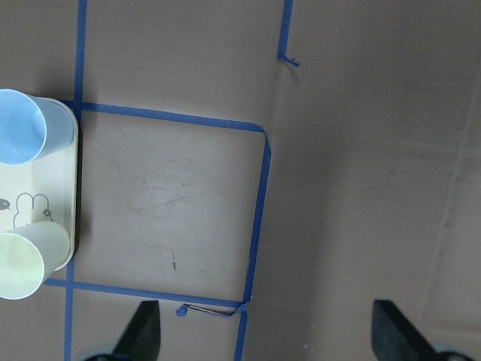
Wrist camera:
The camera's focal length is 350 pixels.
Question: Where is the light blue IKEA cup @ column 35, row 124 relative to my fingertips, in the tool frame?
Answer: left: 0.271 m, up: 0.097 m and forward: 0.282 m

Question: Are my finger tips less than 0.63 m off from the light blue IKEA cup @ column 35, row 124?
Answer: yes

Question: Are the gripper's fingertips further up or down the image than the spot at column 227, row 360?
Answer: up

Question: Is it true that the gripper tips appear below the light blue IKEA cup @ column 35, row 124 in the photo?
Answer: yes

